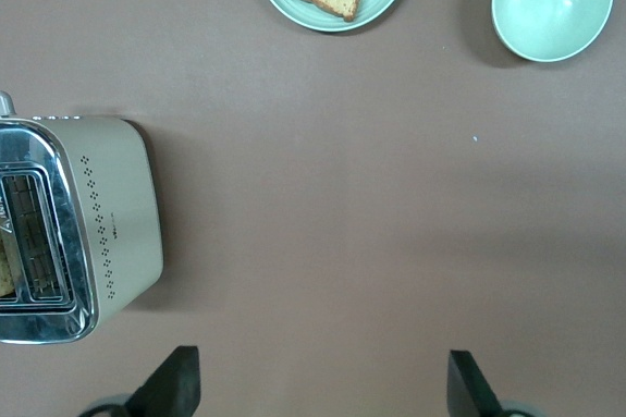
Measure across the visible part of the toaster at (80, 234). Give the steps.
Real size ≈ 25.5 cm
Edges: (80, 117), (80, 338)
Size in pixels = 338 - 117 = 221 px
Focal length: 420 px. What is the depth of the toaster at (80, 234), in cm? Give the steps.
Depth = focal length × real size / size in pixels = 420 × 25.5 / 221 = 48.5 cm
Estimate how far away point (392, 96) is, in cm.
55.9
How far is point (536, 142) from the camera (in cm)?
56.2
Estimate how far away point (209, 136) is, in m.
0.585
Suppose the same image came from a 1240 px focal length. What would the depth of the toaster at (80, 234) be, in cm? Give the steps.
Depth = focal length × real size / size in pixels = 1240 × 25.5 / 221 = 143.1 cm
